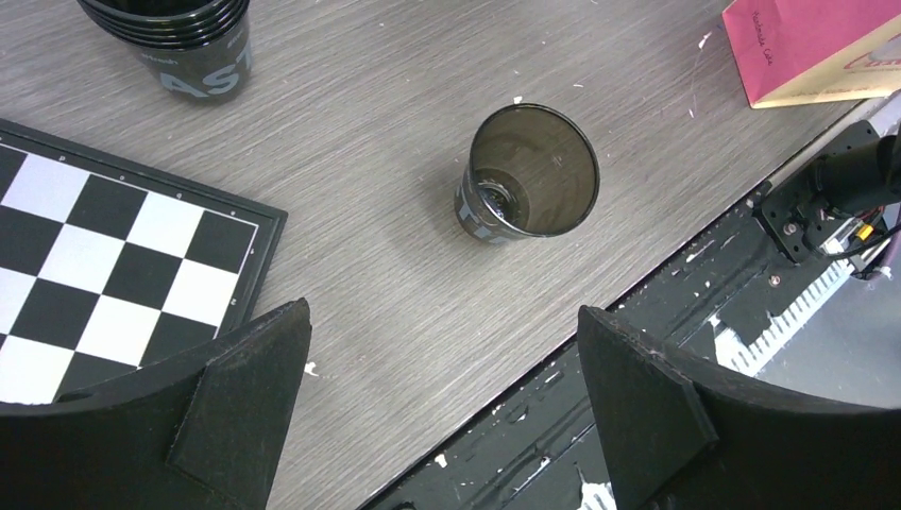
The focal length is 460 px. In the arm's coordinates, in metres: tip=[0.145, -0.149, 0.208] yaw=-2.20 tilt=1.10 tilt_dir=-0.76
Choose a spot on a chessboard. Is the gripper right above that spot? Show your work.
Chessboard: pixel (136, 249)
Going straight down, the gripper lands at: (378, 335)
Error right in the picture: about -0.157 m
Error up in the picture: about 0.050 m
Picture right, in the arm's axes = (cos(yaw), sin(yaw)) = (cos(-2.20), sin(-2.20)) = (-0.589, -0.808)
Picture up, in the arm's axes = (-sin(yaw), cos(yaw)) = (0.808, -0.589)
Move = error right * picture right + error up * picture up = -0.157 * (-0.589, -0.808) + 0.050 * (0.808, -0.589) = (0.133, 0.097) m
Goal = tip + move = (0.145, -0.149) + (0.133, 0.097) = (0.278, -0.052) m
Distance to move = sqrt(0.133^2 + 0.097^2) = 0.165 m
Lined up (within 0.02 m)? 0.165 >= 0.02, so no
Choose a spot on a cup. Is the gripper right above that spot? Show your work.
Cup: pixel (527, 190)
Going straight down, the gripper lands at: (378, 335)
Error right in the picture: about 0.109 m
Error up in the picture: about 0.112 m
Picture right, in the arm's axes = (cos(yaw), sin(yaw)) = (cos(-2.20), sin(-2.20)) = (-0.589, -0.808)
Picture up, in the arm's axes = (-sin(yaw), cos(yaw)) = (0.808, -0.589)
Move = error right * picture right + error up * picture up = 0.109 * (-0.589, -0.808) + 0.112 * (0.808, -0.589) = (0.026, -0.154) m
Goal = tip + move = (0.145, -0.149) + (0.026, -0.154) = (0.171, -0.303) m
Distance to move = sqrt(0.026^2 + (-0.154)^2) = 0.156 m
Lined up (within 0.02 m)? 0.156 >= 0.02, so no
